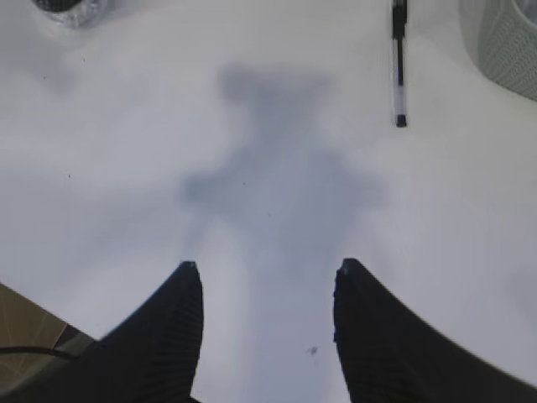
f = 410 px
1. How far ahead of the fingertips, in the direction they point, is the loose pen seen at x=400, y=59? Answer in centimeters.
28.3 cm
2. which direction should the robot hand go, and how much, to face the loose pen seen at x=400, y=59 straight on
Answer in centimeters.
right: 12.6 cm / up: 2.3 cm
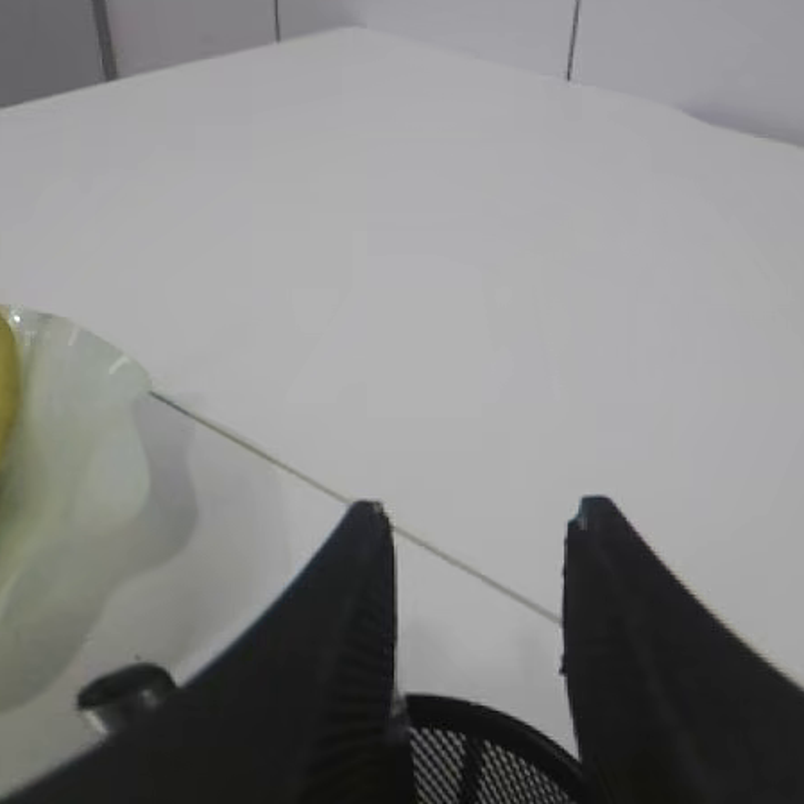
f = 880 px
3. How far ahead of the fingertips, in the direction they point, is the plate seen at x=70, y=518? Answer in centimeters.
17.1 cm
